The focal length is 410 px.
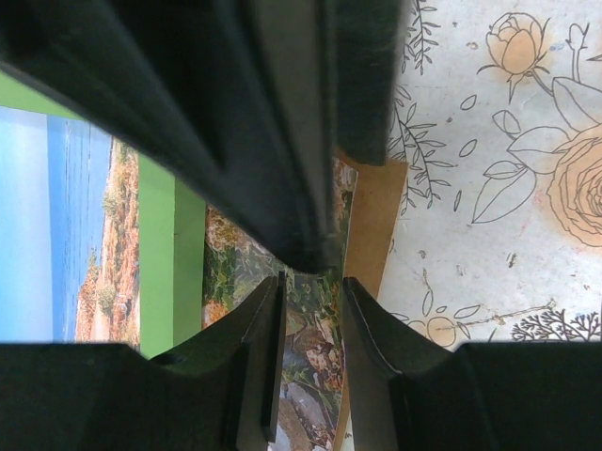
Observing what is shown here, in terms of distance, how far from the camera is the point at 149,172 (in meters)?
0.171

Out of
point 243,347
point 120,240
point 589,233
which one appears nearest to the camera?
point 243,347

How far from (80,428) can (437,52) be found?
0.482ft

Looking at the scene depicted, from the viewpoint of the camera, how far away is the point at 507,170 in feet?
0.444

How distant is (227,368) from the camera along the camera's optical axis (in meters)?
0.063

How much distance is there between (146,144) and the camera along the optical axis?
87 millimetres

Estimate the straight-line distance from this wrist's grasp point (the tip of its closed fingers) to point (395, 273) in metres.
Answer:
0.035

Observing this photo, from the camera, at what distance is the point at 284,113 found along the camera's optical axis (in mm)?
62

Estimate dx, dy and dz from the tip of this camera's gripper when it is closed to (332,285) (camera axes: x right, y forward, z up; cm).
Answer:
(0.9, 1.8, -0.4)

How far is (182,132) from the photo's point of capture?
82mm

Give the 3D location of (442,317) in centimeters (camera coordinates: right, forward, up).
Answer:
(5.5, 15.5, -3.6)

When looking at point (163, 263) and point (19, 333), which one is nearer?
point (163, 263)

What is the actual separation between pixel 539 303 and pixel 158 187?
0.153 meters

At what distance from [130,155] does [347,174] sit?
116 mm

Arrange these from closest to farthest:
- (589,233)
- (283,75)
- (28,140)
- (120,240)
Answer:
(283,75)
(589,233)
(120,240)
(28,140)

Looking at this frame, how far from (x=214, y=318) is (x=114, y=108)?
136 millimetres

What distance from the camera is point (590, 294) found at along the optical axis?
131 mm

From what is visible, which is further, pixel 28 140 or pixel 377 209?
pixel 28 140

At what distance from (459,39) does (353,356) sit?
110 mm

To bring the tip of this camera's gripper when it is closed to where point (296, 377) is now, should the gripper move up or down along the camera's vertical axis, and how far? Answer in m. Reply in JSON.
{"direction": "down", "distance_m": 0.049}

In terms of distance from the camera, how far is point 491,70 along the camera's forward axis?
13.2 cm

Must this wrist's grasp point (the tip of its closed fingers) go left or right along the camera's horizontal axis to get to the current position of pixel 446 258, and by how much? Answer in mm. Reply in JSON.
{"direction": "right", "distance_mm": 51}

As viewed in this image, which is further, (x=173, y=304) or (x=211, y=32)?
(x=173, y=304)

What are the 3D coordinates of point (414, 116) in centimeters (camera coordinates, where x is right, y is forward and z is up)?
(4.1, 14.6, 4.0)

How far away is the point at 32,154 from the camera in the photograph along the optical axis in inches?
9.61

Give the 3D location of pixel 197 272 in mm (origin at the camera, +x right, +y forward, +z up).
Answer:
(-49, 192, -22)

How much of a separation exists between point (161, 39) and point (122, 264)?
187 mm
